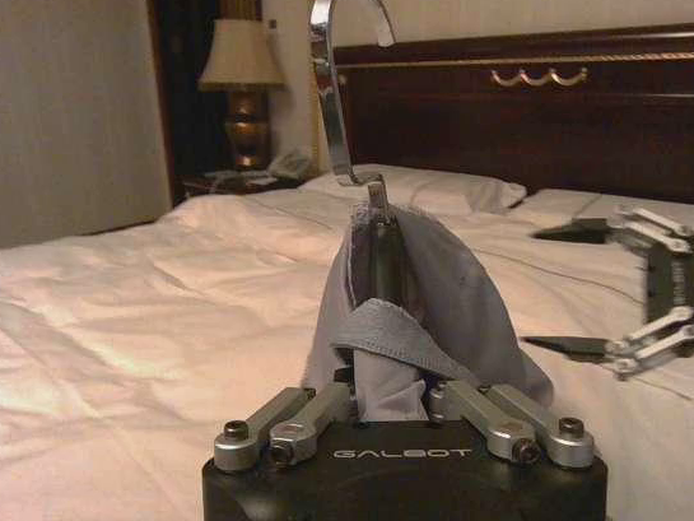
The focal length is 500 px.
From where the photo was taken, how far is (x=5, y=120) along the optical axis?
9.830 feet

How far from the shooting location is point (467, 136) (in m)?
2.04

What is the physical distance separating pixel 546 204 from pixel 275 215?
83.7cm

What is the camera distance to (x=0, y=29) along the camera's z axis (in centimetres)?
288.9

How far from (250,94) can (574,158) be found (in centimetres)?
165.7

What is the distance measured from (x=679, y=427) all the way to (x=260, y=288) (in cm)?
79.2

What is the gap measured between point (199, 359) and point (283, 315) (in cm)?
20.8

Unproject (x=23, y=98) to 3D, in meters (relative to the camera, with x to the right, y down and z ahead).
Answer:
(-1.942, -0.972, 3.038)

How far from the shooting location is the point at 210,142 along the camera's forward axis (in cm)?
358.3

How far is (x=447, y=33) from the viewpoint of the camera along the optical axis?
2.04 m

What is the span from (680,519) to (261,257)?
1.01m

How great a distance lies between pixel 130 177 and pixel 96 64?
2.516ft

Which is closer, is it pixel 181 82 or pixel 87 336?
pixel 87 336

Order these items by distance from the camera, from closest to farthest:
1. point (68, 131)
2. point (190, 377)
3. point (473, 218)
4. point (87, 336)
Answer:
point (190, 377) → point (87, 336) → point (473, 218) → point (68, 131)

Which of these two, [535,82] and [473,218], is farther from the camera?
[535,82]

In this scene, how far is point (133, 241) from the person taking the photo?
150.1cm

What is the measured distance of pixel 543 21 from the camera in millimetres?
1786

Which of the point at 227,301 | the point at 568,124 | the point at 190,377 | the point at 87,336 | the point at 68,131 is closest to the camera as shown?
the point at 190,377

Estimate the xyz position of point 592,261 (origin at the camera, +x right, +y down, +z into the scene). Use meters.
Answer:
(0.515, 0.002, 1.035)

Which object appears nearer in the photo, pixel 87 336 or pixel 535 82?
pixel 87 336

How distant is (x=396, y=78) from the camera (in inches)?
85.90

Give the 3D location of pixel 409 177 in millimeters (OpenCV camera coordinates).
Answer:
(248, -330, 1993)

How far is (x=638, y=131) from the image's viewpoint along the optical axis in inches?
64.01
